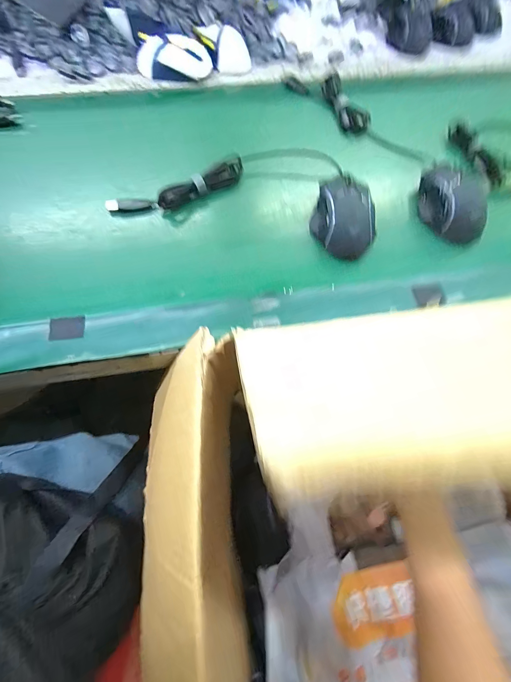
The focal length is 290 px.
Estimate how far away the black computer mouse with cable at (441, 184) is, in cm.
41.0
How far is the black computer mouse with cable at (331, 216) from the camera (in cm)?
37.3
